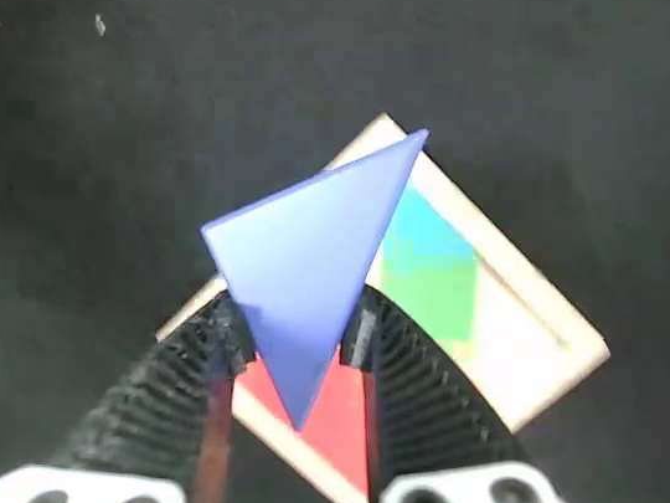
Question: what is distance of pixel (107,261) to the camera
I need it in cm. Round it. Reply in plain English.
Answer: The camera sees pixel (107,261) at a depth of 21 centimeters.

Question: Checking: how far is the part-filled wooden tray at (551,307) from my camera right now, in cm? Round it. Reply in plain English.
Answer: From the lens, the part-filled wooden tray at (551,307) is about 22 centimeters away.

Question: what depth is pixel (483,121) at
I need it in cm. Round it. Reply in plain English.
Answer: Pixel (483,121) appears at a camera distance of 20 centimeters.

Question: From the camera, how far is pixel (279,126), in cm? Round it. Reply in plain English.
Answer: From where the picture was taken, pixel (279,126) is about 20 centimeters away.

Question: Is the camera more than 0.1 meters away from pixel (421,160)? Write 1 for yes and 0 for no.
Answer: 1

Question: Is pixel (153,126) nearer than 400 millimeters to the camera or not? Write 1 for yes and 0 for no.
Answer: 1

